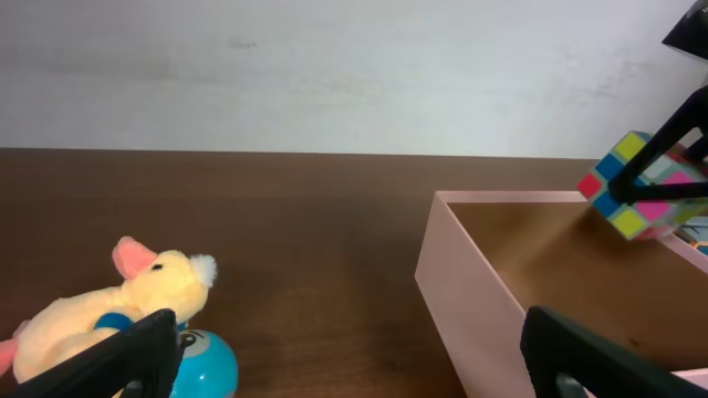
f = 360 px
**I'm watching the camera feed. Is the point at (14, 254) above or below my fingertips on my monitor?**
above

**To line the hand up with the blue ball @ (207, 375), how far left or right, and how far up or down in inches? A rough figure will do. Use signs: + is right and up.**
(-3, -4)

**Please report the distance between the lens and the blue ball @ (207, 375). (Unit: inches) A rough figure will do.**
8

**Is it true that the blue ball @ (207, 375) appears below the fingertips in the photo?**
yes

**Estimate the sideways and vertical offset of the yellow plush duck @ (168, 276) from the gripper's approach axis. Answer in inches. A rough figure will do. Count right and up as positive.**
(-5, -3)

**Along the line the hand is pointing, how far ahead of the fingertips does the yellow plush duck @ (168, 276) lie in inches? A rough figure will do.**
5

